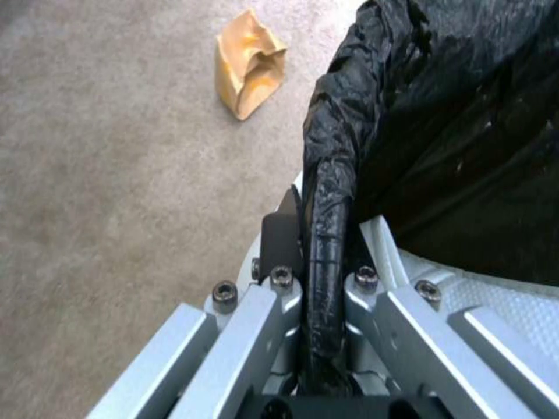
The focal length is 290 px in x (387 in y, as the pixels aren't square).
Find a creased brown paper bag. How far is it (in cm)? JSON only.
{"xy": [249, 53], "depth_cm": 56.8}
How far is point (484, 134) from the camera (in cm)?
17.8
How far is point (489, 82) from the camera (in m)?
0.163
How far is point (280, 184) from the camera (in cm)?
52.9
